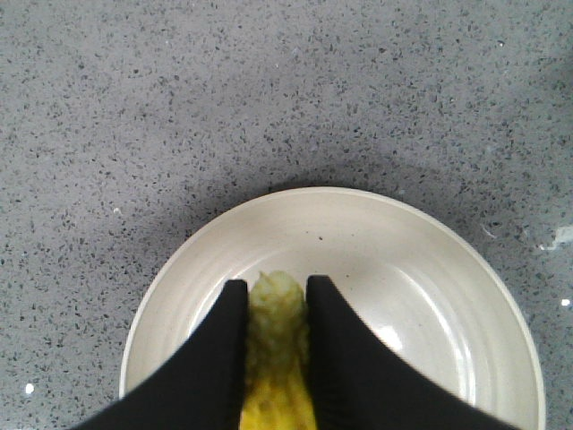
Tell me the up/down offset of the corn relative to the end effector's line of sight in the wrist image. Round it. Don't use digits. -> One centimetre down.
